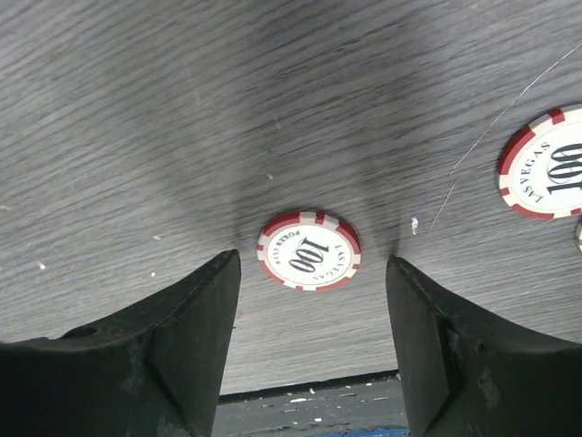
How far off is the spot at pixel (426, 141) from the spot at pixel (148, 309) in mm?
~90 mm.

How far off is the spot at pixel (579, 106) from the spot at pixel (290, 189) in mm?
~89 mm.

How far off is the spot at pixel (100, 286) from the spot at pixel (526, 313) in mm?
~191 mm.

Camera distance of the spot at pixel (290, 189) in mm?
~135 mm.

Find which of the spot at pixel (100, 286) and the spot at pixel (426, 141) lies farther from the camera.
The spot at pixel (100, 286).

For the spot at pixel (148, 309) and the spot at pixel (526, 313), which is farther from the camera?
The spot at pixel (526, 313).

